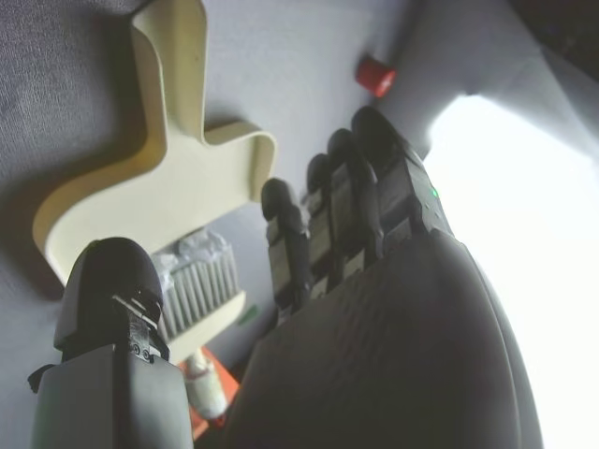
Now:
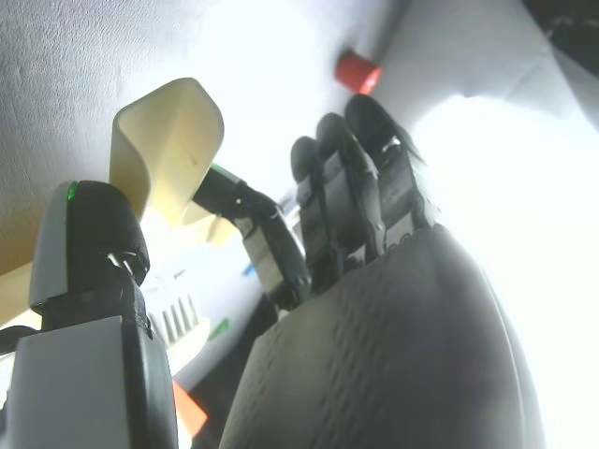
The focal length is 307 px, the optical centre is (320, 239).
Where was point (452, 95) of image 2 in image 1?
[457, 94]
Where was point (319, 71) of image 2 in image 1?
[342, 74]
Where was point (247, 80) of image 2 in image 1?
[287, 81]
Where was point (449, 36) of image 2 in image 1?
[455, 43]
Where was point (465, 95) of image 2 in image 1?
[467, 94]
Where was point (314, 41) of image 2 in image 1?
[339, 49]
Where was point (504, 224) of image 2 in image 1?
[507, 208]
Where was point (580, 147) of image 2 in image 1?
[571, 135]
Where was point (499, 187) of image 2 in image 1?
[501, 174]
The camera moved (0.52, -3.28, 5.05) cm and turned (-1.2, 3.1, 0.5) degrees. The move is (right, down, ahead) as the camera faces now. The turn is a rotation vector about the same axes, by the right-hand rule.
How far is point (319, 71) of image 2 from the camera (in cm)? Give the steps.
In image 1: (342, 74)
Lens distortion: small
With the camera's turn undone = (342, 74) rotated by (1.2, -3.1, -0.5) degrees = (324, 66)
Disparity in x = 324 − 319 = 5 px, too small to triangulate
Depth by eye ≈ 26.9 cm
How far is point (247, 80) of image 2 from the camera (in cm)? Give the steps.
In image 1: (287, 81)
Lens distortion: small
With the camera's turn undone = (287, 81) rotated by (1.2, -3.1, -0.5) degrees = (268, 72)
Disparity in x = 268 − 247 = 21 px
Pixels from centre = 268 − 320 = -52 px
Depth = (focal length × move right − pixels from centre × move ahead) / disparity = (307 × 0.52 − (-52) × 5.05) / 21 = (159.64 − (-262.6)) / 21 = 422.24 / 21 = 20.1 cm
